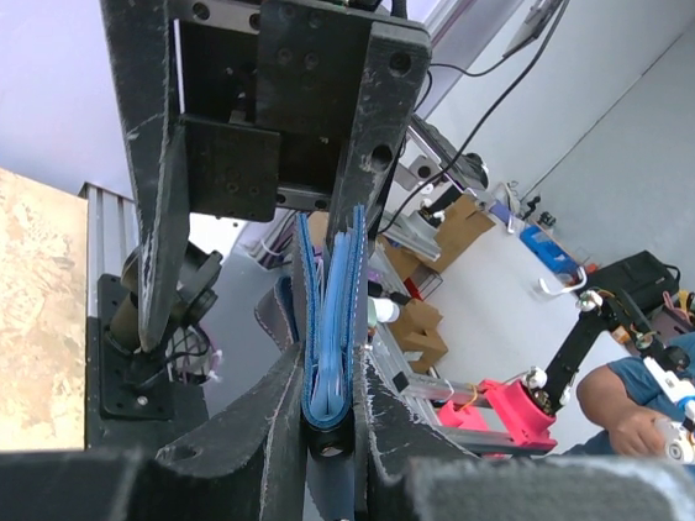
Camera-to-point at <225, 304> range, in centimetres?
70.5 cm, roughly.
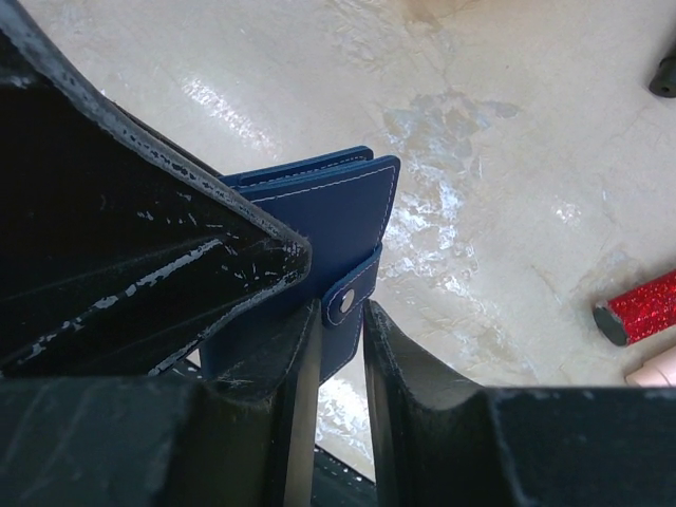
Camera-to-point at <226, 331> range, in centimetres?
12.8 cm, roughly.
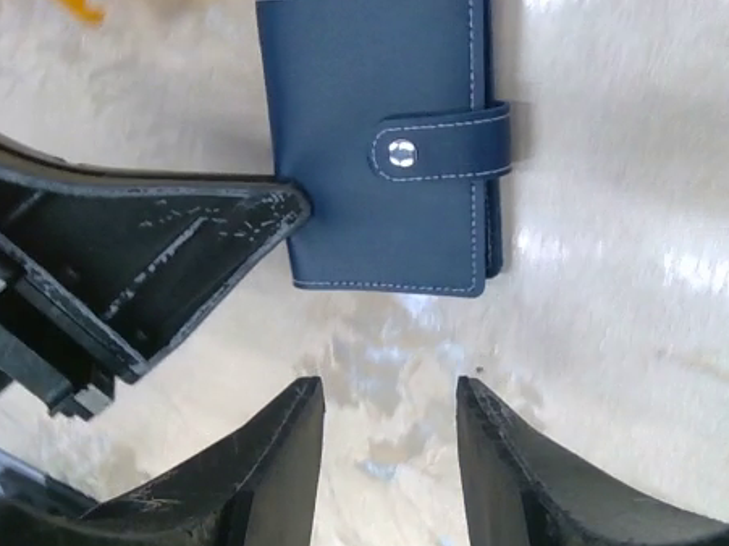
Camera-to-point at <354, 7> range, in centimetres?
20.1 cm, roughly.
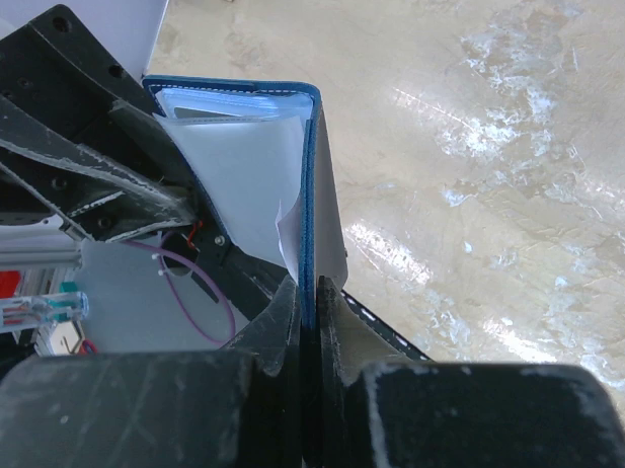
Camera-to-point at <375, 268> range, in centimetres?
40.8 cm, roughly.
